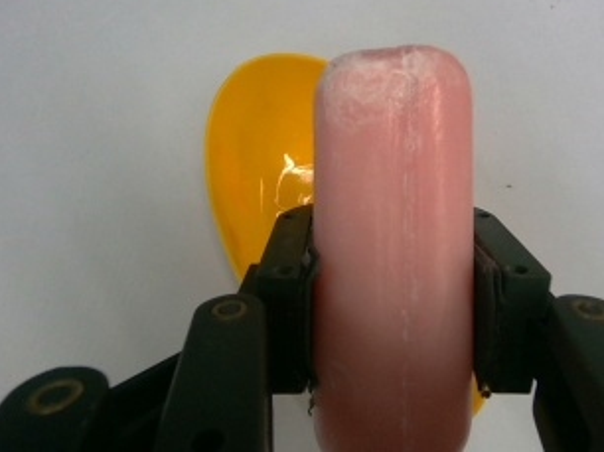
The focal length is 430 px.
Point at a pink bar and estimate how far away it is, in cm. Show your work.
Location: (391, 222)
Edge pixels: (316, 248), (472, 248)
Apparent span = 472 - 316 = 156 px
Real span ≈ 2.9 cm
Depth = focal length * real span / apparent span = 430 * 2.9 / 156 = 8.0 cm
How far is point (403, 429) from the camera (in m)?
0.08
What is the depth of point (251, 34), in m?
0.20
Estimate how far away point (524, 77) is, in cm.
20.6
